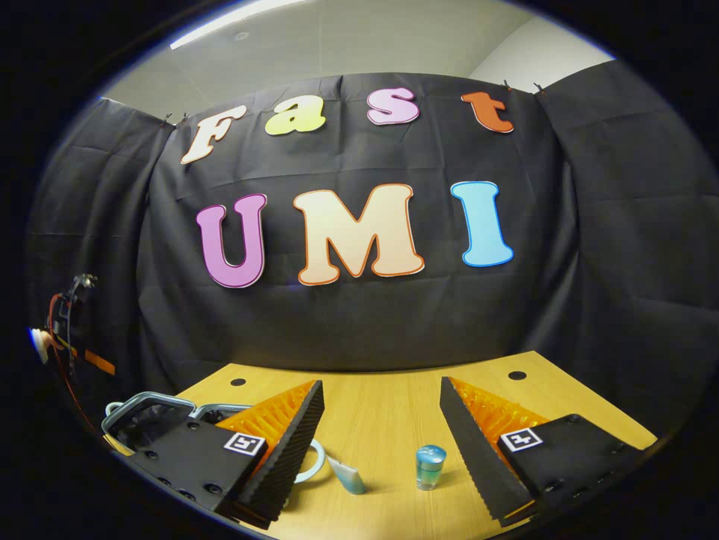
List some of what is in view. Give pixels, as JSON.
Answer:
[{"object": "small upright bottle", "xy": [430, 466]}, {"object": "tube", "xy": [351, 475]}]

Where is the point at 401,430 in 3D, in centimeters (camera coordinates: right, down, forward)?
(8.2, 40.5, 41.8)

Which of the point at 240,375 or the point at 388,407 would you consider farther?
the point at 240,375

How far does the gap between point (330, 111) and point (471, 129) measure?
1.845ft

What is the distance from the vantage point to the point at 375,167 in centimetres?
74.0

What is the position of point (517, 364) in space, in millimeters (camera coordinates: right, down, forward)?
(515, 354, 616)

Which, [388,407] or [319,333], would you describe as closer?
[388,407]

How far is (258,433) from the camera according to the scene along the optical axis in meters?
0.078

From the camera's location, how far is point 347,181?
29.03 inches

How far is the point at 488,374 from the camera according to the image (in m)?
0.599

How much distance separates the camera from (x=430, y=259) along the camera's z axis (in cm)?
69.5

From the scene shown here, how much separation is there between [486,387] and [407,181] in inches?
29.86

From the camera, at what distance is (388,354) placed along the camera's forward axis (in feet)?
2.369

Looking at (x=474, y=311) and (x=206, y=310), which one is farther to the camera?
(x=206, y=310)

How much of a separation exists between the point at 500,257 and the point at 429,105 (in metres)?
0.755

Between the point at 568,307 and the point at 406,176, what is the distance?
828mm

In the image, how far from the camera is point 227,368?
2.513 ft

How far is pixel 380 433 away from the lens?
41.9cm
